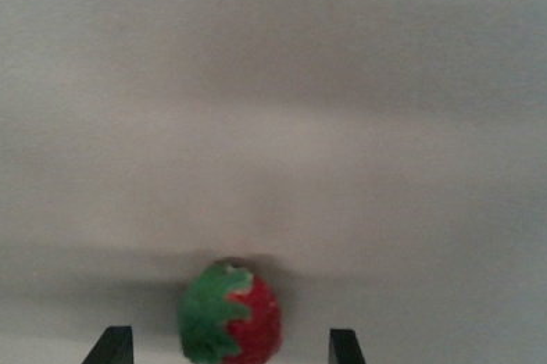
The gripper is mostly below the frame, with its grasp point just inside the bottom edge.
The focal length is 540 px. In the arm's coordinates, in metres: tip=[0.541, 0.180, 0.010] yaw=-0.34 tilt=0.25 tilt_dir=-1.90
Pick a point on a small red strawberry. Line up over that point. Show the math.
Small red strawberry: at (228, 316)
Spot straight below the gripper: (234, 354)
Gap right in the picture ≈ -0.001 m
Gap up in the picture ≈ 0.019 m
Picture right, in the arm's axes = (cos(yaw), sin(yaw)) = (cos(-0.34), sin(-0.34)) = (0.943, -0.333)
Picture up, in the arm's axes = (-sin(yaw), cos(yaw)) = (0.333, 0.943)
Move = gap right × picture right + gap up × picture up = -0.001 × (0.943, -0.333) + 0.019 × (0.333, 0.943) = (0.005, 0.018) m
Target = tip + move = (0.541, 0.180) + (0.005, 0.018) = (0.546, 0.198) m
Distance to move = √(0.005² + 0.018²) = 0.019 m
Lined up to begin with (within 0.02 m)? 0.019 < 0.02, so yes
